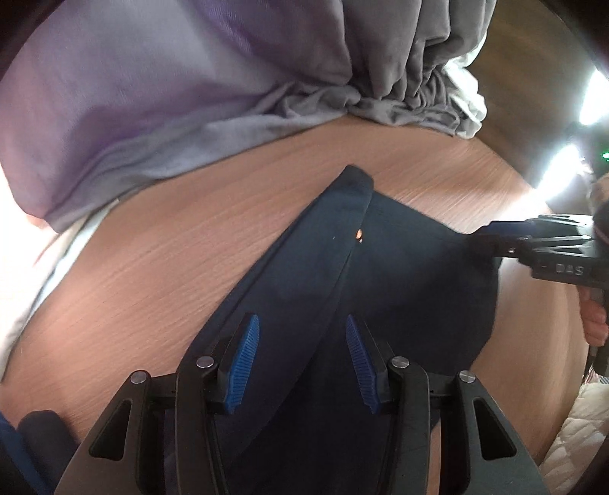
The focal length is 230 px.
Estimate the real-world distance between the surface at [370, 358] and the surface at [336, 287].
Taking depth into account, the surface at [370, 358] and the surface at [336, 287] are 3 inches apart.
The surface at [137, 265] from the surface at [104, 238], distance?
Measured in 3D, the distance from the surface at [137, 265] to the surface at [104, 238] is 3 inches.
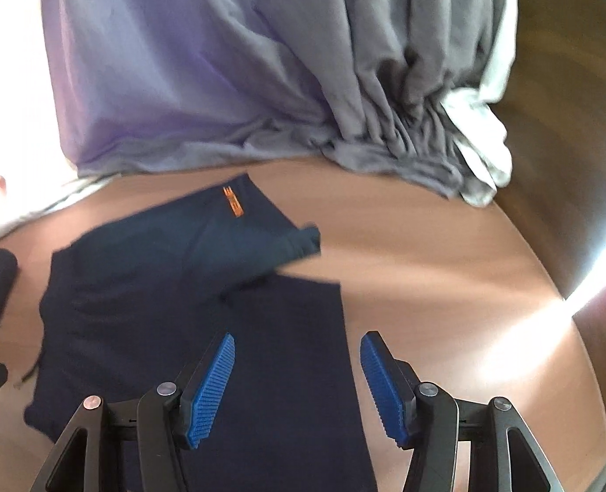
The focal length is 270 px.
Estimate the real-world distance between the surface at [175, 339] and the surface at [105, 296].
Taking depth into account, the surface at [175, 339] and the surface at [105, 296] are 4 inches apart.
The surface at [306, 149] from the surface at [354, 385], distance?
Measured in 3D, the distance from the surface at [306, 149] to the surface at [354, 385] is 15 inches.
